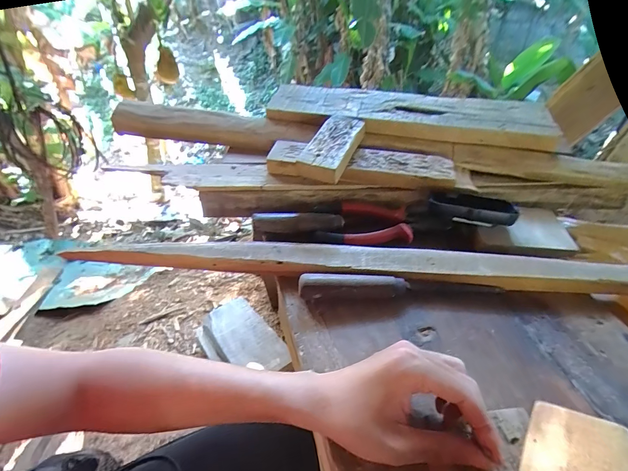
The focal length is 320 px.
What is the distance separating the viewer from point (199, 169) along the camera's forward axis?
0.505 m

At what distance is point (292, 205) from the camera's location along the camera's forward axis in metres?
0.476

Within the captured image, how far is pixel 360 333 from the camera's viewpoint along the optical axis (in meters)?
0.350

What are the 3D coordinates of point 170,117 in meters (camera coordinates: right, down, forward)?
(-0.249, -0.204, 0.562)

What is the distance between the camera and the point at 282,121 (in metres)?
0.543

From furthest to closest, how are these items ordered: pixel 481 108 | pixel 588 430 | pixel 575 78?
pixel 575 78, pixel 481 108, pixel 588 430

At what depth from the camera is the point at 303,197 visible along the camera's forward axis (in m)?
0.476

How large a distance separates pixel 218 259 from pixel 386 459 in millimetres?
271

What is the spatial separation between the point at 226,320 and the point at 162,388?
3.075 ft

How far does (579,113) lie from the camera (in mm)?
673

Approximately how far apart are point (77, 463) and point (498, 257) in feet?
1.827

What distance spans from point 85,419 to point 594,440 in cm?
40.6

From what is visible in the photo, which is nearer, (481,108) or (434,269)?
(434,269)

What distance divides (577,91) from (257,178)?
0.652 metres

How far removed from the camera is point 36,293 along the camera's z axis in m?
1.058

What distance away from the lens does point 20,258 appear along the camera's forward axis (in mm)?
2025

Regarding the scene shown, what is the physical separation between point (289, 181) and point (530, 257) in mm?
334

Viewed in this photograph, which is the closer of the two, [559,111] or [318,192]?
[318,192]

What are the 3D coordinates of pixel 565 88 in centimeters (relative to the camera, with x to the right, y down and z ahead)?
(49.9, -29.2, 64.3)

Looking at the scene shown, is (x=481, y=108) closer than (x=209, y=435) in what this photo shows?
No

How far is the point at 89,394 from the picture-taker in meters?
0.306

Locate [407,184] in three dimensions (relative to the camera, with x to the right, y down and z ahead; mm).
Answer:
(134, -73, 463)

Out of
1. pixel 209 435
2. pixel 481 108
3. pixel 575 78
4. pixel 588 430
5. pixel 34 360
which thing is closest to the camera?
pixel 588 430
